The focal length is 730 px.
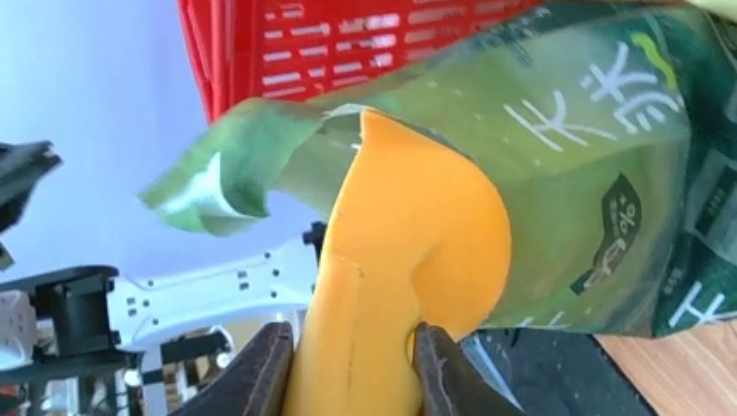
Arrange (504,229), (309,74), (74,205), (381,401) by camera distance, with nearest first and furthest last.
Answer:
(381,401) < (504,229) < (309,74) < (74,205)

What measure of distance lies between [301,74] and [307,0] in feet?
0.18

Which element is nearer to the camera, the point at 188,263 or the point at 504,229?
the point at 504,229

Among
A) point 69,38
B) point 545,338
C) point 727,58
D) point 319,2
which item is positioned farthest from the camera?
point 69,38

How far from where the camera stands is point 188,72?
0.83m

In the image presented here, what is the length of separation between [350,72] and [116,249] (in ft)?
1.77

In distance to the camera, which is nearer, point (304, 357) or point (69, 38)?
point (304, 357)

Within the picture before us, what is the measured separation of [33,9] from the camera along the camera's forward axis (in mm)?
744

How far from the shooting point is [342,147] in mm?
209

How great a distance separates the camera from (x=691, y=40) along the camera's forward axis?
0.25 metres

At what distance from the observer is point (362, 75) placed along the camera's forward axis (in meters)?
0.52

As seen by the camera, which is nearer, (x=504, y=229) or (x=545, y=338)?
(x=504, y=229)

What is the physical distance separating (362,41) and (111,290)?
0.32 metres

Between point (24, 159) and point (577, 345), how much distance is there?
0.40 m

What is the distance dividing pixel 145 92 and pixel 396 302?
0.75 metres

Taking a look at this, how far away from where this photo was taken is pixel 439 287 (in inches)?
6.62

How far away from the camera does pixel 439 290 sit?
168 mm

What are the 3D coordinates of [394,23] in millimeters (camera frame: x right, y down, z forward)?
(17, -123, 498)

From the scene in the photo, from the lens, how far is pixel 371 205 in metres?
0.17

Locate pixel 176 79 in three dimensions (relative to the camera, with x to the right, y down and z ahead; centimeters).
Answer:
(-21.8, -14.5, 83.1)

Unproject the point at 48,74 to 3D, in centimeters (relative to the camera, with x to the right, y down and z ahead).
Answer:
(-34.4, -14.3, 78.4)

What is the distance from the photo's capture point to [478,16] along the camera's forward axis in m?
0.52

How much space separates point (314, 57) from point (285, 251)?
0.19m
